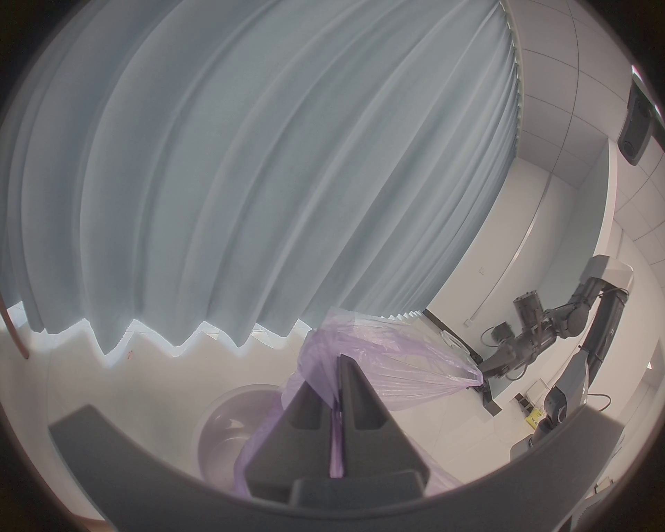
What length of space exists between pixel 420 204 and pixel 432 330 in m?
1.709

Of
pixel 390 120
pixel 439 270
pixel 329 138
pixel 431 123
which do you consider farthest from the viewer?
pixel 439 270

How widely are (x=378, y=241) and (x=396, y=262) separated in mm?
276

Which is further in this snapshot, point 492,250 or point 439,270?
point 492,250

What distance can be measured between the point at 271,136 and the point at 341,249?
13.70 inches

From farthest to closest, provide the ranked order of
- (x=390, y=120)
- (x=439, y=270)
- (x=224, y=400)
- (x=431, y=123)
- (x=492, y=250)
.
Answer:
(x=492, y=250) → (x=439, y=270) → (x=431, y=123) → (x=390, y=120) → (x=224, y=400)

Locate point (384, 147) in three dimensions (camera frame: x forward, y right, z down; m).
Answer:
(0.441, 0.148, -0.337)

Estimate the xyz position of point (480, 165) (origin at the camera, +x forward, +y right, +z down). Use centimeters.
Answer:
(90.5, 101.6, -69.5)

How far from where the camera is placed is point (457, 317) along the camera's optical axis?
1.940m

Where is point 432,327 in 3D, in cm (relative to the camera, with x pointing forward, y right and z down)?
(193.9, 121.6, 73.5)

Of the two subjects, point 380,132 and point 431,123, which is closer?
point 380,132

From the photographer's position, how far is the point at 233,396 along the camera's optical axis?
213 millimetres

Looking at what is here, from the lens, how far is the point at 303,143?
0.345 m

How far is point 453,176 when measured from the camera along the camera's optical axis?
0.764m

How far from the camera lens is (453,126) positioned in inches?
20.41

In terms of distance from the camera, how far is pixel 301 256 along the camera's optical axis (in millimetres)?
534

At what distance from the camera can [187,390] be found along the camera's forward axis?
0.314m

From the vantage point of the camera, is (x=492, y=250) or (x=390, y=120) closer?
(x=390, y=120)

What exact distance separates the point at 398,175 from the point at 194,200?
617 millimetres

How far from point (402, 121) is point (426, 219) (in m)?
0.513

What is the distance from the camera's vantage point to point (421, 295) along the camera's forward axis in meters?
1.610

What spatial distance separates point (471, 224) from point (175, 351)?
218.8 centimetres

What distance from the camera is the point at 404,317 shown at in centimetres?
162.9
